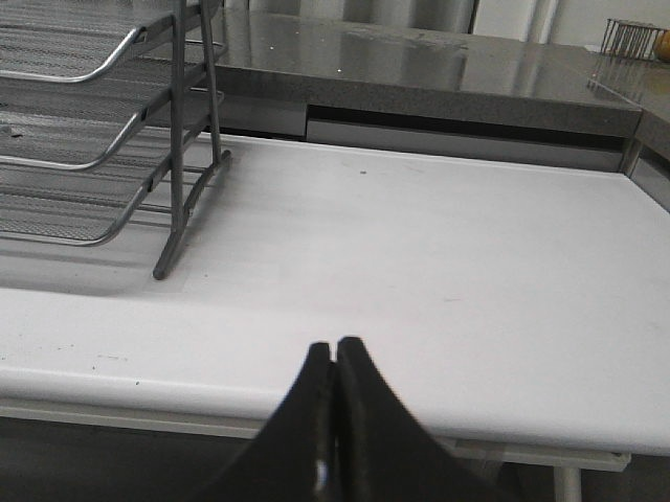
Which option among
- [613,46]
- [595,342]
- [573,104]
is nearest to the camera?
[595,342]

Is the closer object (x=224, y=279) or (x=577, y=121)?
(x=224, y=279)

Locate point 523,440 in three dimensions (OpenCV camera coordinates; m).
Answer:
(0.124, 0.130, 0.335)

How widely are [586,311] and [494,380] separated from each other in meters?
0.138

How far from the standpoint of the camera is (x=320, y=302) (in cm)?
42.0

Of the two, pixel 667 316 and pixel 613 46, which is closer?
pixel 667 316

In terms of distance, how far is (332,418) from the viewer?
0.278 feet

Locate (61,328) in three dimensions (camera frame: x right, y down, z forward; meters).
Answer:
(-0.190, 0.063, 0.366)

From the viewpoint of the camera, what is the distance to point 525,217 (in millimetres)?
596

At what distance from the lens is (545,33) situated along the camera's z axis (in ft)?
4.045

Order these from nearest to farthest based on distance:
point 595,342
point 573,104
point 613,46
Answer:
1. point 595,342
2. point 573,104
3. point 613,46

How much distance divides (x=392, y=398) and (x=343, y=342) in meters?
0.024

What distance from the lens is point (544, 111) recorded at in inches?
27.29

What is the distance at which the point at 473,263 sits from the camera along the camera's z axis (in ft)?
1.625

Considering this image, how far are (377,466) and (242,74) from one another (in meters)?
0.681

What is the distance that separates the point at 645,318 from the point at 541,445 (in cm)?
18.2

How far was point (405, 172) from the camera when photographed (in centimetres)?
67.9

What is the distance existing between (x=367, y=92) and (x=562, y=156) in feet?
0.956

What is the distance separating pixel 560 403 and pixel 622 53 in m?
1.055

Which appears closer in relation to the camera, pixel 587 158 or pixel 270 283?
pixel 270 283

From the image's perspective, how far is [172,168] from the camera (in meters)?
0.445

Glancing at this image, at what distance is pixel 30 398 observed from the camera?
33.1 centimetres

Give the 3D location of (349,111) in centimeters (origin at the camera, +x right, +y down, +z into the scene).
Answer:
(2.4, -17.8, 71.9)
